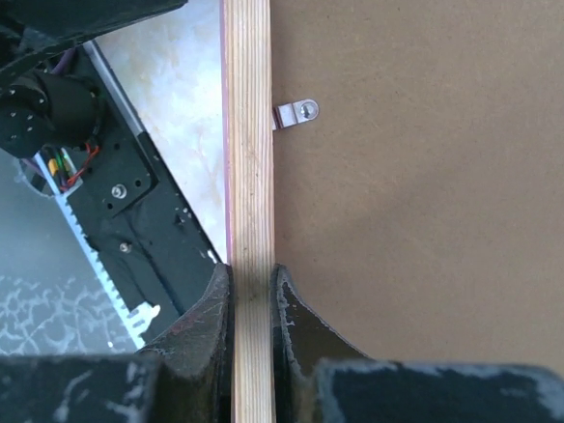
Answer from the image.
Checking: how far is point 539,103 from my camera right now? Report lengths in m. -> I'd say 0.267 m.
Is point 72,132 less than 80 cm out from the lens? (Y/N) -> Y
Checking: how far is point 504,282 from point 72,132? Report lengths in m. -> About 0.356 m apart.
